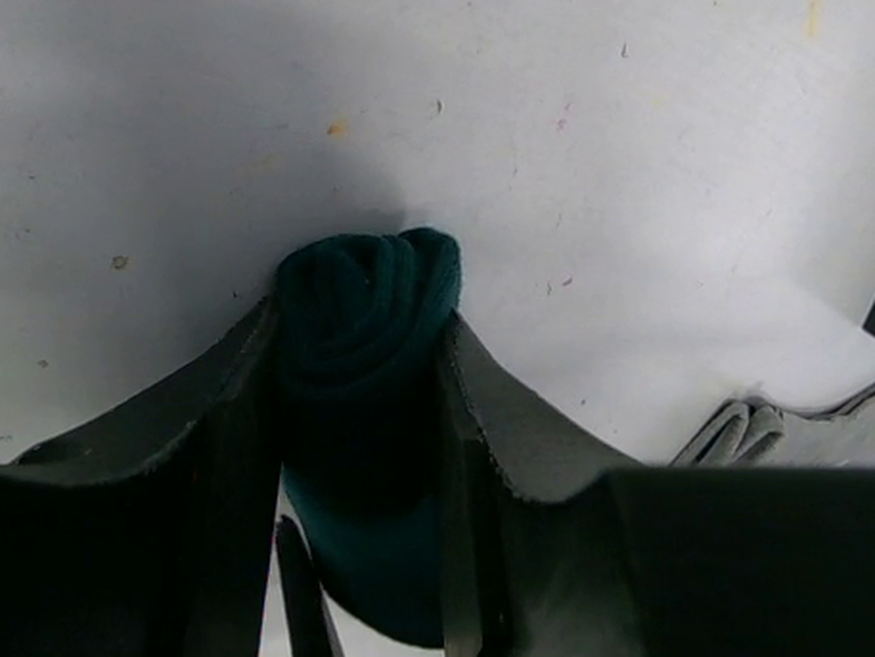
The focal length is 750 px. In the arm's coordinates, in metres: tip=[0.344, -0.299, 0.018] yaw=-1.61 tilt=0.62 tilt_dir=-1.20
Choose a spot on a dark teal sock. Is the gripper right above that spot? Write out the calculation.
Dark teal sock: at (366, 284)
Spot straight below the gripper: (359, 316)
Gap right in the picture: about 0.001 m
Gap up in the picture: about 0.010 m
Picture right, in the arm's axes = (cos(yaw), sin(yaw)) = (cos(-1.61), sin(-1.61)) = (-0.039, -0.999)
Picture up, in the arm's axes = (-sin(yaw), cos(yaw)) = (0.999, -0.039)
Move = gap right * picture right + gap up * picture up = 0.001 * (-0.039, -0.999) + 0.010 * (0.999, -0.039) = (0.010, -0.001) m
Goal = tip + move = (0.344, -0.299) + (0.010, -0.001) = (0.354, -0.300) m
Length of the move = sqrt(0.010^2 + (-0.001)^2) = 0.010 m
Lined up (within 0.02 m)? 0.010 < 0.02, so yes
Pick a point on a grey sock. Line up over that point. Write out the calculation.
Grey sock: at (814, 420)
Spot straight below the gripper: (359, 316)
Gap right in the picture: about 0.290 m
Gap up in the picture: about -0.230 m
Picture right, in the arm's axes = (cos(yaw), sin(yaw)) = (cos(-1.61), sin(-1.61)) = (-0.039, -0.999)
Picture up, in the arm's axes = (-sin(yaw), cos(yaw)) = (0.999, -0.039)
Move = gap right * picture right + gap up * picture up = 0.290 * (-0.039, -0.999) + (-0.230) * (0.999, -0.039) = (-0.241, -0.281) m
Goal = tip + move = (0.344, -0.299) + (-0.241, -0.281) = (0.103, -0.580) m
Length of the move = sqrt((-0.241)^2 + (-0.281)^2) = 0.370 m
Lined up already (within 0.02 m)? 0.370 >= 0.02, so no
